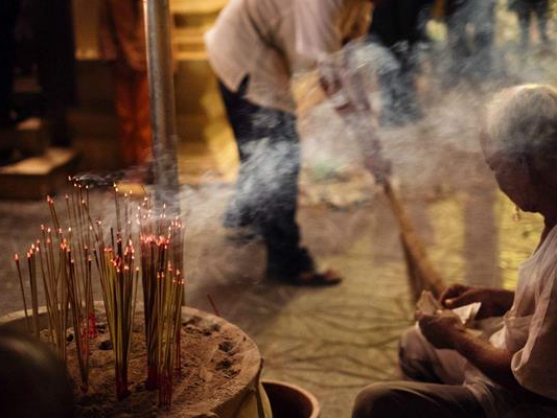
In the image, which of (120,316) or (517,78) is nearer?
(120,316)

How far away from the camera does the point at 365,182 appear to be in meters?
8.23

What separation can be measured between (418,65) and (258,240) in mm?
5625

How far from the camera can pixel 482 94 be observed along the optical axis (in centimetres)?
807

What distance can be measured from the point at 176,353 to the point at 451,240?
14.1 feet

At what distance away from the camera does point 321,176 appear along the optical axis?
8.26m

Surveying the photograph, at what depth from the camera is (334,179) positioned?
828cm

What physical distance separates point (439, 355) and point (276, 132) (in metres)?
2.91

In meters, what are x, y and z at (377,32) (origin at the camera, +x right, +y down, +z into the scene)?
(1.24, -2.20, 10.18)

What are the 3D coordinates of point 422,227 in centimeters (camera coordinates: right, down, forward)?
(121, 15, 684)

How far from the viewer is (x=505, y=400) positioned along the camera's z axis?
8.23 ft

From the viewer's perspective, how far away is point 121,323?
2.31m

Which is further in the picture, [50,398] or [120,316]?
[120,316]

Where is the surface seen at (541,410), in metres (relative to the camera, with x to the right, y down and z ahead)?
(0.78, 0.60, 2.41)

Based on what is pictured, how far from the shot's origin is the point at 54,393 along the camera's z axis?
1646 millimetres

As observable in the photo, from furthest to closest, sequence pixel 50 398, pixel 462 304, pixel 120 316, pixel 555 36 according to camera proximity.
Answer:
pixel 555 36 > pixel 462 304 > pixel 120 316 > pixel 50 398

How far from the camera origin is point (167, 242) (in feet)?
7.90

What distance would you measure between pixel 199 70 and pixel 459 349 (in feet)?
20.9

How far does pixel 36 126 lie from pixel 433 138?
4475 millimetres

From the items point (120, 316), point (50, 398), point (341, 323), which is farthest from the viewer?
point (341, 323)

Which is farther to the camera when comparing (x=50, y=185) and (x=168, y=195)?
(x=50, y=185)

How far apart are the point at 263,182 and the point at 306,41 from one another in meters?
1.79

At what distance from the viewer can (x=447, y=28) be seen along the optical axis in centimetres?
1097
